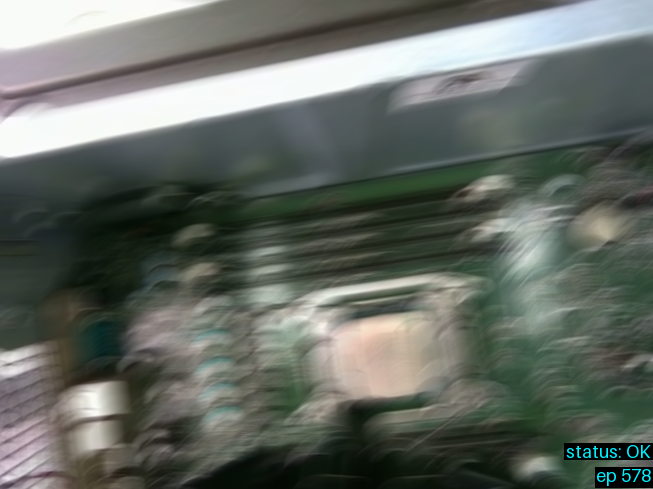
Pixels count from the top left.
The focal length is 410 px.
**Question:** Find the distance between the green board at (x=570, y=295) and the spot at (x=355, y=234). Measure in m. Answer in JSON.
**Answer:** {"value_m": 0.113}

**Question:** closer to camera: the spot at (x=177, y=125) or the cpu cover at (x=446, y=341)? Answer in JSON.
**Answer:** {"value": "spot at (x=177, y=125)"}

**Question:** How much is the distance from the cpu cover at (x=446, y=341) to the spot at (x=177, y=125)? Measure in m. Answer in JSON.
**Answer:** {"value_m": 0.171}

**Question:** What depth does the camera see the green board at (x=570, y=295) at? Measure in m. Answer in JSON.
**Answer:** {"value_m": 0.202}

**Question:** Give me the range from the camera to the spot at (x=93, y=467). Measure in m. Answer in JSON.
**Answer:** {"value_m": 0.211}

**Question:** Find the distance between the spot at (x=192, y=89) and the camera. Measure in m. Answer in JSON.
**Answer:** {"value_m": 0.069}

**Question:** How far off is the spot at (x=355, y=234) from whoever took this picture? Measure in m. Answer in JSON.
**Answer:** {"value_m": 0.212}

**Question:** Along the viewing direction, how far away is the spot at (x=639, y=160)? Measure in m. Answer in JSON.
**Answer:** {"value_m": 0.197}

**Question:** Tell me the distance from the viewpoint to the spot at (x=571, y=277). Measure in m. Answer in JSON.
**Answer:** {"value_m": 0.202}

